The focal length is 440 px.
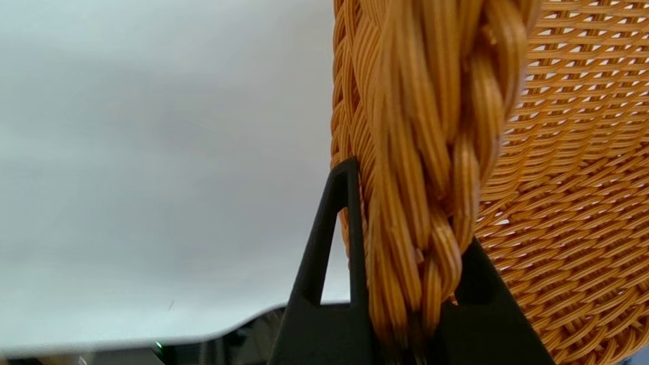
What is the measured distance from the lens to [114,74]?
0.219 metres

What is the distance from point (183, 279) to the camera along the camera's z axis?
266mm

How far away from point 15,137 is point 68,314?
10.0 centimetres

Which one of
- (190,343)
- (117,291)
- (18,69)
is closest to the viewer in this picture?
(18,69)

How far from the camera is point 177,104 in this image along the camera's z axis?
0.770ft

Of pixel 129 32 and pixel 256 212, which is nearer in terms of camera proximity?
pixel 129 32

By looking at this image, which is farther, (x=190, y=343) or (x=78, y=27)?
(x=190, y=343)

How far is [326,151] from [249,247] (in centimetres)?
7.8

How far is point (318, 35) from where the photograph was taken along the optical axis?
0.826 ft

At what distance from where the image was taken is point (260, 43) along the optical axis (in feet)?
0.791

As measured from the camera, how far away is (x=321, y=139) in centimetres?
27.4

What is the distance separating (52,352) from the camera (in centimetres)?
24.9

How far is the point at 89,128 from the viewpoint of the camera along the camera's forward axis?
0.222 metres

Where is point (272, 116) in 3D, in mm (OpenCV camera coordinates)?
(-30, -38, 257)

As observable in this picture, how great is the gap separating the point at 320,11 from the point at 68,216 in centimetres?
17.4

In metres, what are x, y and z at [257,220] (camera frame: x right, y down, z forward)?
(-0.041, 0.024, 0.274)

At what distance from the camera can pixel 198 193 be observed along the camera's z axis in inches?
9.99

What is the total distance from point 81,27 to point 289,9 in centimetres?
10.1

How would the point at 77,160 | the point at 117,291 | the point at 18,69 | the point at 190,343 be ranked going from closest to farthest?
the point at 18,69, the point at 77,160, the point at 117,291, the point at 190,343

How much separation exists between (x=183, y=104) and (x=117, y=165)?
46 mm

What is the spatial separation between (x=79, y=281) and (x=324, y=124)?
6.40 inches

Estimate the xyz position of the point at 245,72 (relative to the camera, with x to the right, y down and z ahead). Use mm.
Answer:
(-43, -60, 243)

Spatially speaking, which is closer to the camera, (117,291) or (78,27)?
(78,27)
